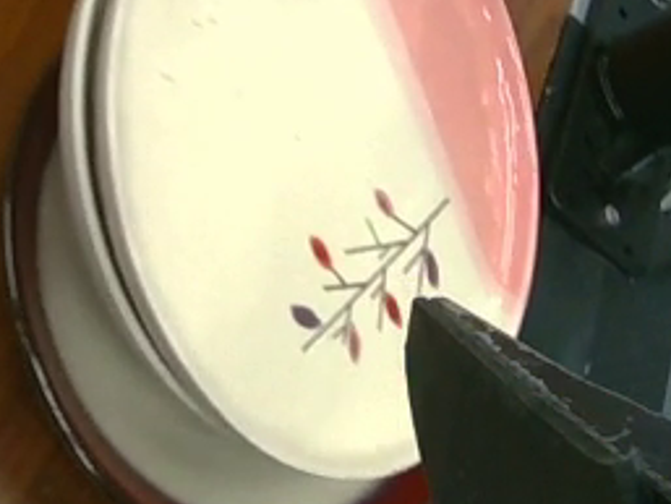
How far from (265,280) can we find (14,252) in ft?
0.239

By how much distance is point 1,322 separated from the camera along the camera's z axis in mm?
317

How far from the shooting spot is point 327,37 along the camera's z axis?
1.079 ft

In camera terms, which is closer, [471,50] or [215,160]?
[215,160]

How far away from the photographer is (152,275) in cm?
26.3

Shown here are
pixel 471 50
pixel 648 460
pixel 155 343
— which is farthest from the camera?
pixel 471 50

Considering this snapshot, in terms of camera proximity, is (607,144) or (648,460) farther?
(607,144)

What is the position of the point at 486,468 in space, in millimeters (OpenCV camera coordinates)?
(16, 24, 119)

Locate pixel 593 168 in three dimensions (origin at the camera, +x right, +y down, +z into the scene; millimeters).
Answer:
(124, -42, 525)

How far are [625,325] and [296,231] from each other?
0.250 m

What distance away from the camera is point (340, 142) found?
1.090ft

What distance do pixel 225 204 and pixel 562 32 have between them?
0.331 meters

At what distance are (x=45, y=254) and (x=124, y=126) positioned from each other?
0.057 m

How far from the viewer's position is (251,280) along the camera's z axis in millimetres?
295

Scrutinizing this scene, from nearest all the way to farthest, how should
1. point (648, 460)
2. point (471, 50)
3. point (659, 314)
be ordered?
point (648, 460), point (471, 50), point (659, 314)

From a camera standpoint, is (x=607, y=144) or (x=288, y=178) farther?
(x=607, y=144)

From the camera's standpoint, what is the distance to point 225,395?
0.280 meters

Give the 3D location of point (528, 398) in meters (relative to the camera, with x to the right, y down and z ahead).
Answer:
(0.019, 0.014, 0.108)

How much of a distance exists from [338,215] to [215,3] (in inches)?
3.13

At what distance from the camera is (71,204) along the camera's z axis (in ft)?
0.852

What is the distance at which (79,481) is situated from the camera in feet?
1.054

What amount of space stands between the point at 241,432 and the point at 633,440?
0.192 meters

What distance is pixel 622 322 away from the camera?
51.1 centimetres
